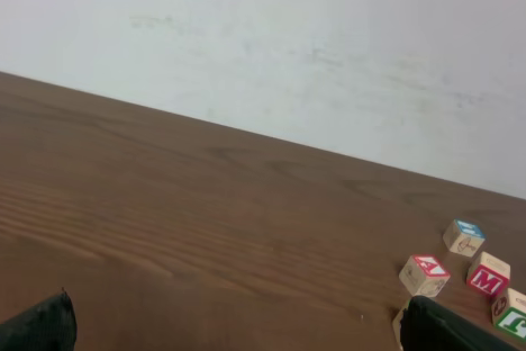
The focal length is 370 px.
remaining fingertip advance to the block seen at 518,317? 0.178 m
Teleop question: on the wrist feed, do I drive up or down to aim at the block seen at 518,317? down
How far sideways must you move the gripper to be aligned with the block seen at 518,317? right: 0.260 m
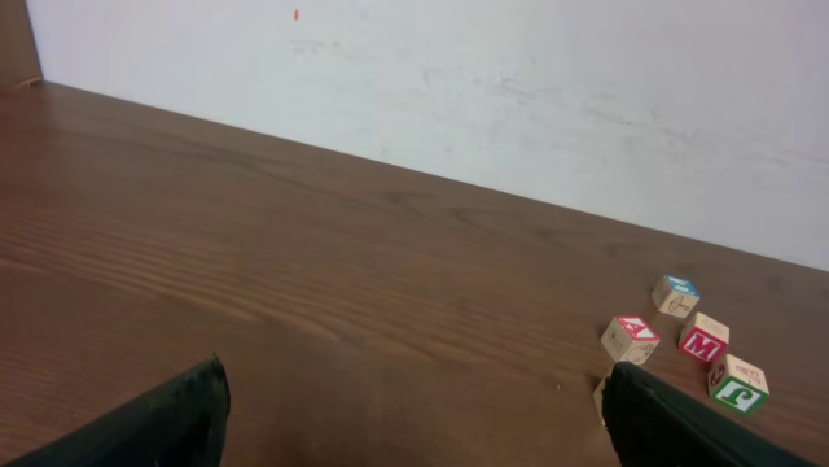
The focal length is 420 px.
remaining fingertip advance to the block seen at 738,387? 0.177 m
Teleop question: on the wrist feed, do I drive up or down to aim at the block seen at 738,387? down
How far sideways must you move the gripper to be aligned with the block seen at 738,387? right: 0.260 m
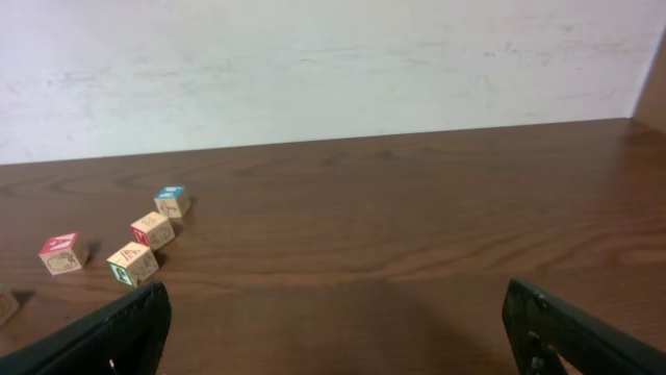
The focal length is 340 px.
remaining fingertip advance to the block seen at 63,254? 0.214 m
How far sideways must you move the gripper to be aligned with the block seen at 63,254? left: 0.279 m
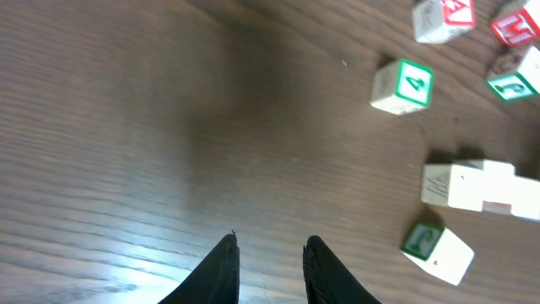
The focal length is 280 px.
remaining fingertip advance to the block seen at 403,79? 0.124 m
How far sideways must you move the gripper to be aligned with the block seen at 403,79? right: 0.093 m
